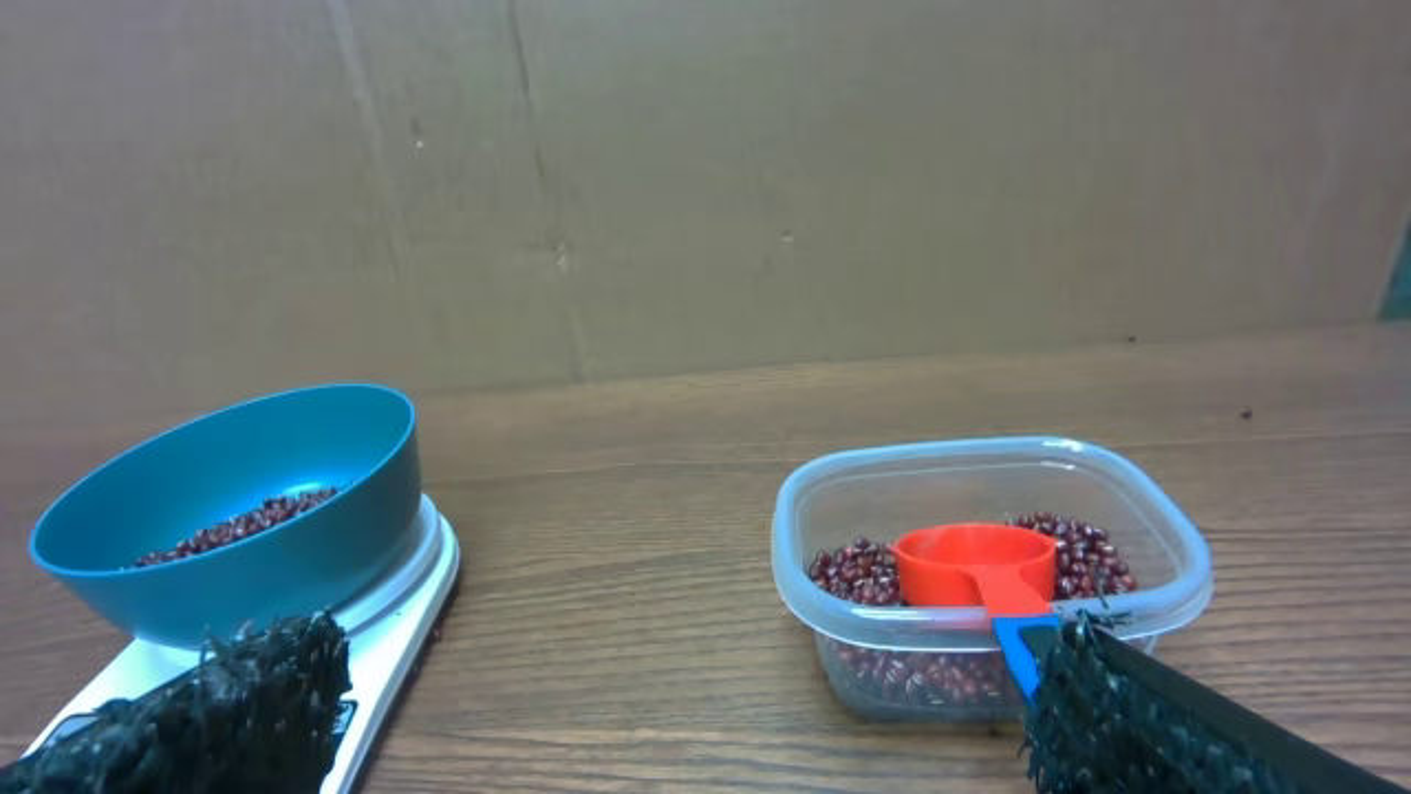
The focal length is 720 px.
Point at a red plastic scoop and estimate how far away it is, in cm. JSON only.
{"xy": [1002, 576], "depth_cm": 26.0}
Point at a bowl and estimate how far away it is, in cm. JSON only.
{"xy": [316, 437], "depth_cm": 42.9}
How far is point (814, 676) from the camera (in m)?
0.320
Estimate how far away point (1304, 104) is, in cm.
51.3
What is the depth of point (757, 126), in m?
0.551
